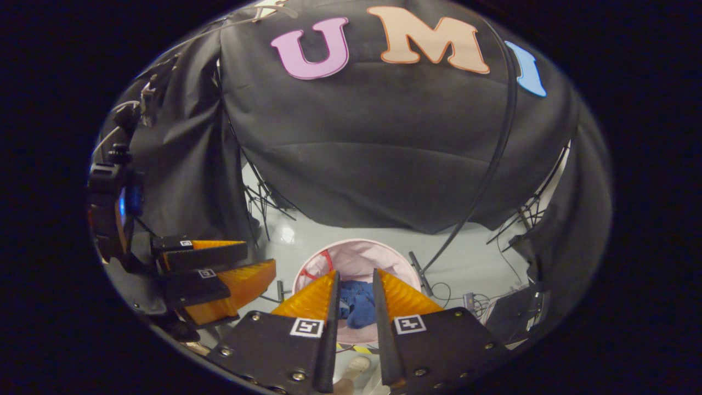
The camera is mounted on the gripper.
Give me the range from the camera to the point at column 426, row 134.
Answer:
0.507 metres.
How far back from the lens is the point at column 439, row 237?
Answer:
1.083 metres.
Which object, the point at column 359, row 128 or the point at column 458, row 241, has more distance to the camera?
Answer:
The point at column 458, row 241.
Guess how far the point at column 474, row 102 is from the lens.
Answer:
0.362 metres.
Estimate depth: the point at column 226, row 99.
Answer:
0.403 metres.
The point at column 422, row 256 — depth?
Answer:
1.007 metres.
